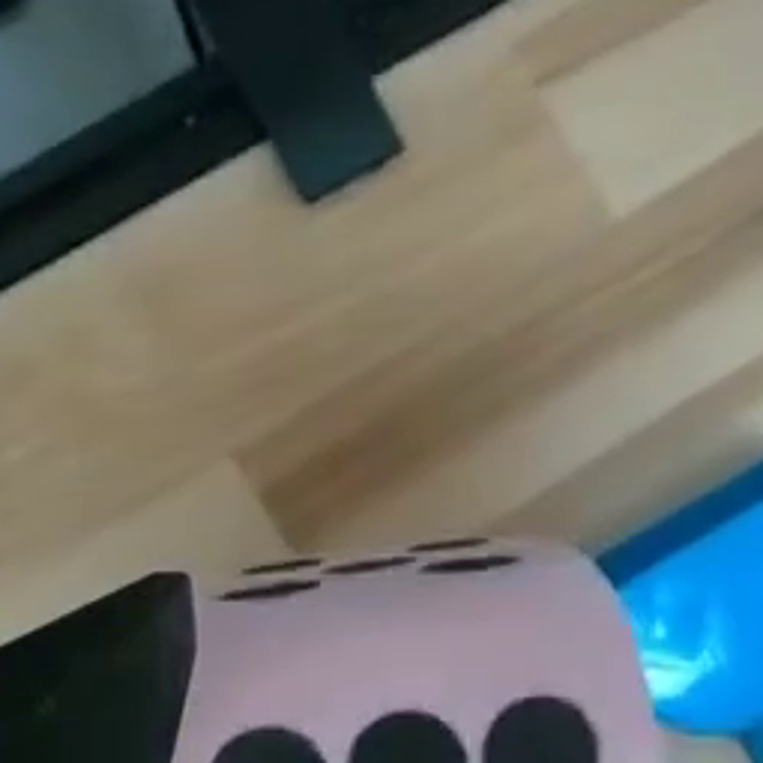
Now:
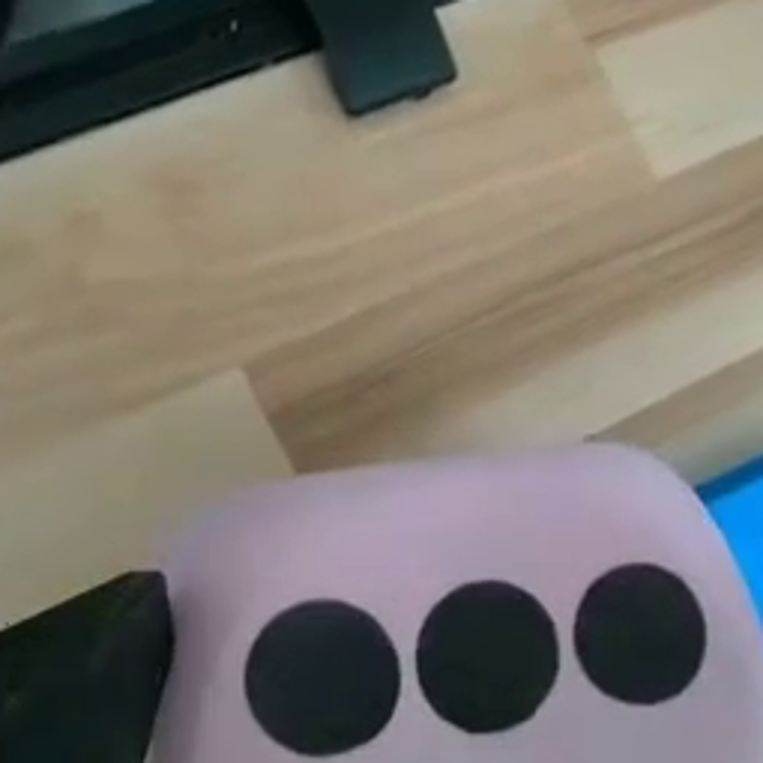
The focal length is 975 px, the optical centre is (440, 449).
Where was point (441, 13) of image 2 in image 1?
[380, 83]
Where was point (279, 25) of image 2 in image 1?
[231, 119]
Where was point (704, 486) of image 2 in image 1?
[670, 519]
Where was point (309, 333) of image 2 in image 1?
[291, 415]
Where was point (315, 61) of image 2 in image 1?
[268, 149]
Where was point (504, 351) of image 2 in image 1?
[474, 409]
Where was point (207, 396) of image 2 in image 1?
[206, 484]
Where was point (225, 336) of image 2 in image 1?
[216, 428]
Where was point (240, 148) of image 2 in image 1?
[210, 247]
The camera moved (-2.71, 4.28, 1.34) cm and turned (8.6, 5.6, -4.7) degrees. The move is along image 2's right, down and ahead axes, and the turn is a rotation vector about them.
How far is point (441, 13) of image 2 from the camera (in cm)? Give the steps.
Same point in image 1: (380, 83)
Lens distortion: small
Without the rotation = (380, 83) rotated by (-8.6, -5.6, 4.7) degrees = (312, 232)
Parallax in y = 232 - 13 = 219 px
Pixels from centre = 232 - 449 = -217 px
Depth = (focal length × move down - pixels from centre × move ahead) / parallax = (975 × 4.28 - (-217) × 1.34) / 219 = (4173 - (-290.78)) / 219 = 4463.78 / 219 = 20.4 cm
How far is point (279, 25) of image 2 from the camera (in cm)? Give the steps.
Same point in image 1: (231, 119)
Lens distortion: small
Without the rotation = (231, 119) rotated by (-8.6, -5.6, 4.7) degrees = (161, 250)
Parallax in y = 250 - 25 = 225 px
Pixels from centre = 250 - 449 = -199 px
Depth = (focal length × move down - pixels from centre × move ahead) / parallax = (975 × 4.28 - (-199) × 1.34) / 225 = (4173 - (-266.66)) / 225 = 4439.66 / 225 = 19.7 cm
